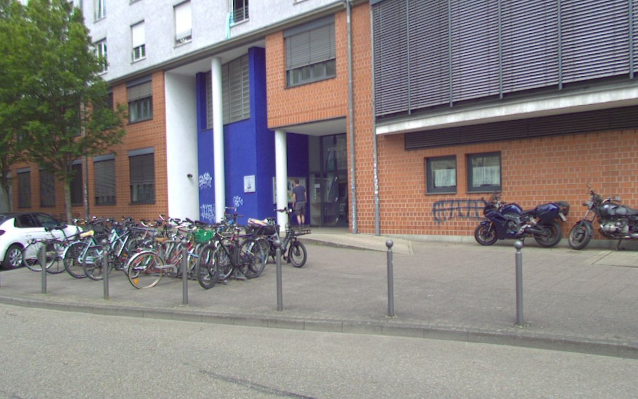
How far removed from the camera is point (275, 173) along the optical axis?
68.2 ft

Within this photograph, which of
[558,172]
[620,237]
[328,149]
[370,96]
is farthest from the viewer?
[328,149]

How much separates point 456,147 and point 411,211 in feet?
7.22

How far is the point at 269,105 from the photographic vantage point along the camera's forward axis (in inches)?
753

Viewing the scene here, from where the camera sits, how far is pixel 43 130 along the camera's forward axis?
20.5 meters

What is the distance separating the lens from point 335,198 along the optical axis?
22676mm

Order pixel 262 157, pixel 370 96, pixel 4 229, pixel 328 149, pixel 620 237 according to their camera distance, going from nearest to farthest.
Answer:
pixel 620 237, pixel 4 229, pixel 370 96, pixel 262 157, pixel 328 149

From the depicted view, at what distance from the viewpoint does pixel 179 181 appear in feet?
79.9

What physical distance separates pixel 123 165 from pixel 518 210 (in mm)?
19766

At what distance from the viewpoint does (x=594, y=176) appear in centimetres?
1211

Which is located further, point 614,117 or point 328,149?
point 328,149

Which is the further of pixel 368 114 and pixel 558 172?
pixel 368 114

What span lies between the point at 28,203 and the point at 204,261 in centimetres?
3035

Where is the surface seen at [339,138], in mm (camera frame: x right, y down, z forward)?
(842, -2525, 22784)

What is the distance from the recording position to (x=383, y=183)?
15.9 metres

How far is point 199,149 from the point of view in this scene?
24.1m

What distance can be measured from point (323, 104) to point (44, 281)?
1000 centimetres

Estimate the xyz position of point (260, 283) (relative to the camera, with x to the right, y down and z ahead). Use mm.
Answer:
(-1014, 1403, 9233)

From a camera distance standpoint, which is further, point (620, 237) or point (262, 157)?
point (262, 157)

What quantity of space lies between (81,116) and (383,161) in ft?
49.7

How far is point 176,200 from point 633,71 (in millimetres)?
18732

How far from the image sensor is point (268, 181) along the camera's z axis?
2063 centimetres

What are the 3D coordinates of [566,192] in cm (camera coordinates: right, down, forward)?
(581, -16, 1253)
